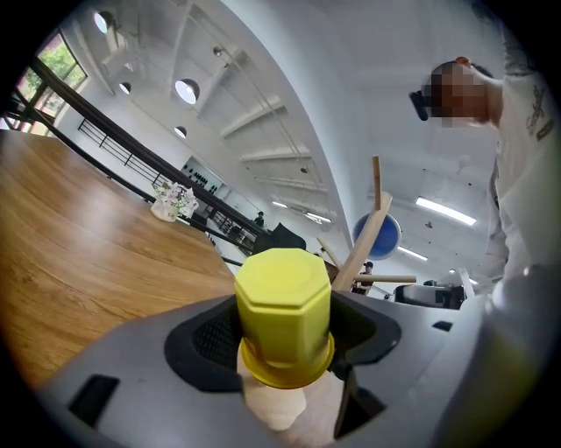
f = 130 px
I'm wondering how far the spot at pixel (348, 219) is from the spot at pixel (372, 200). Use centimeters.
Looks like 148.7 centimeters.

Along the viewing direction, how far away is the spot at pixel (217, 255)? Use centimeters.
It's roughly 55.4 centimeters from the lens.

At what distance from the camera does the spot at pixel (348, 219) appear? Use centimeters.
278.3 centimeters from the camera.

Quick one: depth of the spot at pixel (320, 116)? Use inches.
48.0 inches or so.

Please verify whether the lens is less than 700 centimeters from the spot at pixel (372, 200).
Yes

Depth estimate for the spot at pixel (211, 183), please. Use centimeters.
The depth is 644.5 centimeters.

